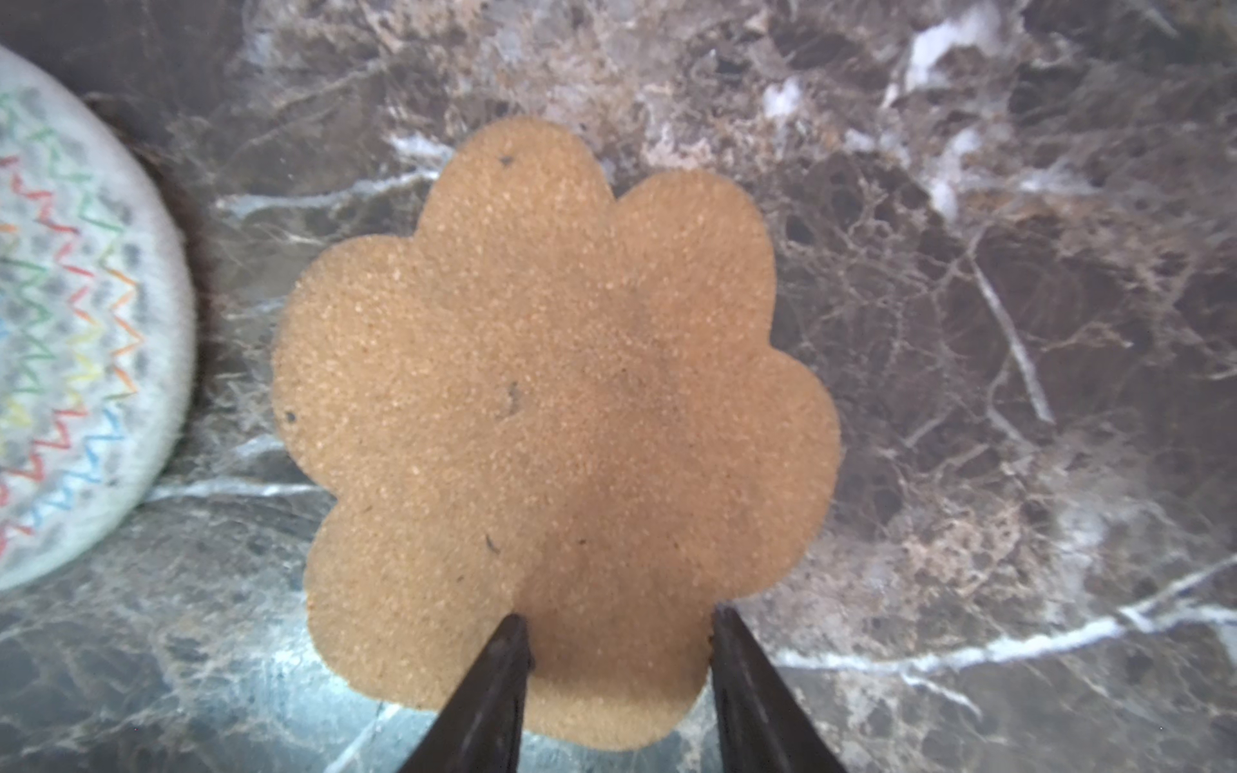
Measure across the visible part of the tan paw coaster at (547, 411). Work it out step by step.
Real size ≈ 12.3 cm
Edges: (274, 369), (831, 492)
Apparent size = sqrt((831 - 274)^2 + (492 - 369)^2) = 570 px
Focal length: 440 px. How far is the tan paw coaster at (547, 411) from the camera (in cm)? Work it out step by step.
Distance = focal length * real size / apparent size = 440 * 12.3 / 570 = 9.5 cm
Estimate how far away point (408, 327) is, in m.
0.090
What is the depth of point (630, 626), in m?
0.097
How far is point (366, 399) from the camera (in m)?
0.092
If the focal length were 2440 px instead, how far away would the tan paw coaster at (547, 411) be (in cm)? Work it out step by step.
Distance = focal length * real size / apparent size = 2440 * 12.3 / 570 = 52.7 cm
